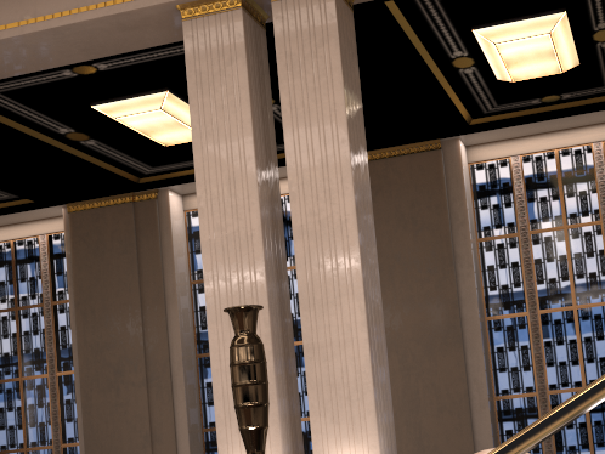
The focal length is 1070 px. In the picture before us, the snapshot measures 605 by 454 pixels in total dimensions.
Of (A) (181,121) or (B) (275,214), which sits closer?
(B) (275,214)

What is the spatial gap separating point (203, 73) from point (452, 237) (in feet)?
22.8

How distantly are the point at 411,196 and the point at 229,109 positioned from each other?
672 cm

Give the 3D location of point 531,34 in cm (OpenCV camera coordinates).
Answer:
(287, -239, 1352)

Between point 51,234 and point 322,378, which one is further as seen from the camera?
point 51,234

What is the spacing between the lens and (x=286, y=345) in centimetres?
1141

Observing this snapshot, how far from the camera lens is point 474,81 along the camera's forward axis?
15611mm

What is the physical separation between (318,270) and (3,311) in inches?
452

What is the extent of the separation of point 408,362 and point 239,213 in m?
6.82

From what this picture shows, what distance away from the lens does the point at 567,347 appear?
56.2ft

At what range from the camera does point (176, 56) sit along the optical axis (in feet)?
45.4

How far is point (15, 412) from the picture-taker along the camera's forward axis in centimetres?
2035

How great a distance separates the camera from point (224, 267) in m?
11.3

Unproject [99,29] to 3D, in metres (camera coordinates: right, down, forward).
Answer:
(-2.26, -2.18, 12.47)

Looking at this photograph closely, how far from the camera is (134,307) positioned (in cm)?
1914

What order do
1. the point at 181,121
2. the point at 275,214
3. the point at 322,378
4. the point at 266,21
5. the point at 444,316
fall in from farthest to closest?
the point at 444,316 > the point at 181,121 > the point at 266,21 > the point at 275,214 > the point at 322,378

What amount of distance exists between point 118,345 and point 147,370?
726 mm

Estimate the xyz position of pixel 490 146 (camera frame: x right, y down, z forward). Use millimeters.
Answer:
(3171, -1358, 18128)

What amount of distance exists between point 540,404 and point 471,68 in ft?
18.7

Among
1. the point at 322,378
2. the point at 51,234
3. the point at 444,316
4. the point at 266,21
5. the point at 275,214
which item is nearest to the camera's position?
the point at 322,378

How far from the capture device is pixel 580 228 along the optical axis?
17413 millimetres

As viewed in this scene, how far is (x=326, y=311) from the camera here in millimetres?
10877

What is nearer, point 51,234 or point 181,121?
point 181,121
